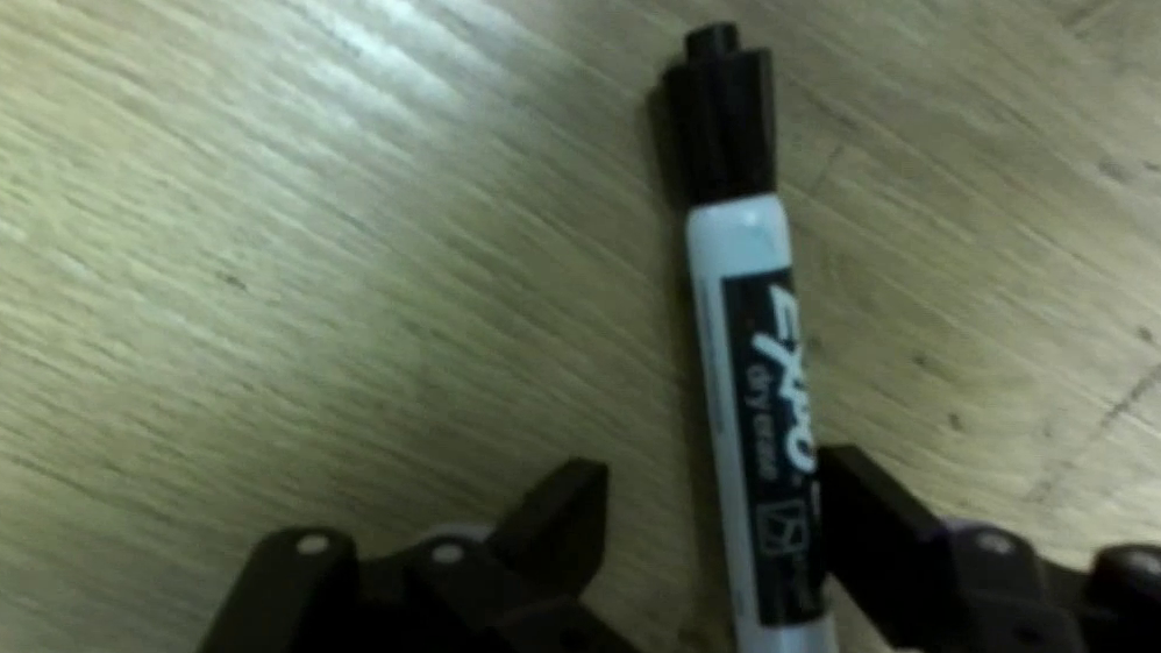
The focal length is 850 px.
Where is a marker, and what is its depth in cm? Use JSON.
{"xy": [716, 84], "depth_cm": 15.0}
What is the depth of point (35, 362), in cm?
15.1
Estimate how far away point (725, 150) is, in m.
0.15
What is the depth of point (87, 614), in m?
0.16
